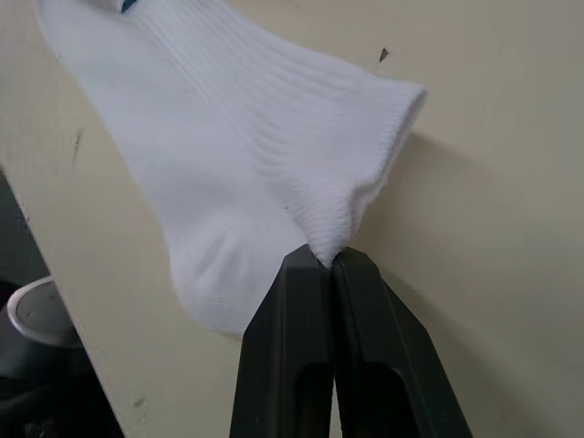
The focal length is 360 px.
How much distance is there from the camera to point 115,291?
0.522ft

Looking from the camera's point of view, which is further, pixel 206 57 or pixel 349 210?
pixel 206 57

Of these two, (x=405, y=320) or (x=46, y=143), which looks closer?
(x=405, y=320)

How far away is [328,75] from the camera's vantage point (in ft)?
0.382

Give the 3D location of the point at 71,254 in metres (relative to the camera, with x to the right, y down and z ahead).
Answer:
(-0.110, 0.018, 0.177)

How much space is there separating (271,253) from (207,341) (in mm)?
51

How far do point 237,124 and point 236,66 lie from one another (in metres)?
0.028

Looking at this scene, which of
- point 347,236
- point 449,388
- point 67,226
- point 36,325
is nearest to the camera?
point 449,388

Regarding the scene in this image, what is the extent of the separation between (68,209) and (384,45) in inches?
6.94

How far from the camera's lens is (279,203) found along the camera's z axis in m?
0.109

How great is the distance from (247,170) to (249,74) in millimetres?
42

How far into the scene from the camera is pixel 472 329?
0.343ft

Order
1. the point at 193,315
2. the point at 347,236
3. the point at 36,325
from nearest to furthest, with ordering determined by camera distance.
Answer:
the point at 347,236
the point at 193,315
the point at 36,325

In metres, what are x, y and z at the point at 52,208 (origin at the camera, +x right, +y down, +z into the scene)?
(-0.132, -0.005, 0.194)

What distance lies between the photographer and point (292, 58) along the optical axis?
0.418ft

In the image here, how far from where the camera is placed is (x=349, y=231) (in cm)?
8.5

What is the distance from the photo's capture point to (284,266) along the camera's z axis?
7.6 cm

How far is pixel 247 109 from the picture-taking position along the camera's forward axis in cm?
13.4

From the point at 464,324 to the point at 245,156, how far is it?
88mm

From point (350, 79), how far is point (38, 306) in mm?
289

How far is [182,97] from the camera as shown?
6.09 inches

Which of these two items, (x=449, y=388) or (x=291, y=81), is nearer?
(x=449, y=388)

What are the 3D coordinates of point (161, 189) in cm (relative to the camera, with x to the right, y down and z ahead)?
(-5.2, -1.1, 14.2)
